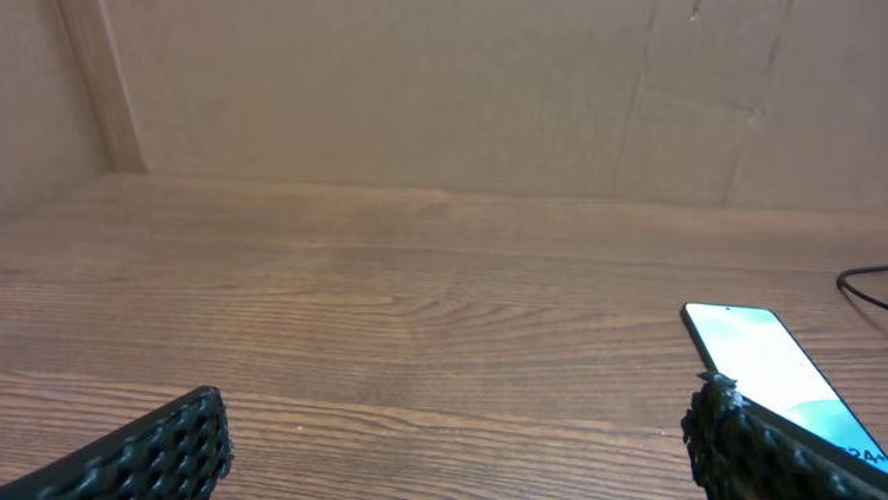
Input: In this image, how far are the gripper's fingertips from the phone in inches?
Output: Distance from the claw tips to the phone is estimated at 13.5 inches.
